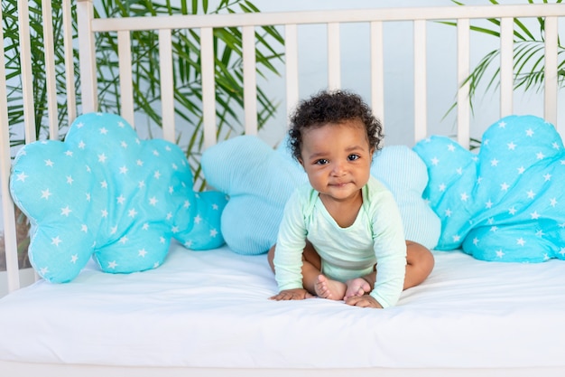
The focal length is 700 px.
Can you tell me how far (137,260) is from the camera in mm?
1484

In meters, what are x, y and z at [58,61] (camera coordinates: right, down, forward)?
(-0.67, -0.38, 2.08)

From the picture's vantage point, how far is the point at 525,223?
155cm

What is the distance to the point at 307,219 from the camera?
1307mm

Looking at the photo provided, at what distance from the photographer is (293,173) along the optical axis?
65.4 inches

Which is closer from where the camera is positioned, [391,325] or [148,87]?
[391,325]

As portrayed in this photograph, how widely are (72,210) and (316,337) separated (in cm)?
60

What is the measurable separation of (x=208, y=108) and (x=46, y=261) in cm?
67

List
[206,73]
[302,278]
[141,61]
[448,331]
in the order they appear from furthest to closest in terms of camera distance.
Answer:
1. [141,61]
2. [206,73]
3. [302,278]
4. [448,331]

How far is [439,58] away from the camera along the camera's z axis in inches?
91.5

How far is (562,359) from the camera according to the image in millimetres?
1104

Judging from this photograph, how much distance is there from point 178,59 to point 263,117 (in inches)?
13.7

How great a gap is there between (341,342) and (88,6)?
3.77ft

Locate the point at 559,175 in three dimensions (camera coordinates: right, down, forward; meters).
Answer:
(0.62, -0.03, 1.57)

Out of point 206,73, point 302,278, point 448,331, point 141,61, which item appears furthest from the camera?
point 141,61

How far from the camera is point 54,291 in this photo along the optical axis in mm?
1286

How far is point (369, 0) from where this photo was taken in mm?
2340

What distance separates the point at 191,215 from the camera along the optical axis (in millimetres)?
1680

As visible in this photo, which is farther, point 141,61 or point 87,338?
point 141,61

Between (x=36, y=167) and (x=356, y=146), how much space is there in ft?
2.09

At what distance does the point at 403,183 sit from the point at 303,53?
0.87 m

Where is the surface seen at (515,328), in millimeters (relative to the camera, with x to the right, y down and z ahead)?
(368, 220, 1098)

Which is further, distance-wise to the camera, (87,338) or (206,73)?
(206,73)
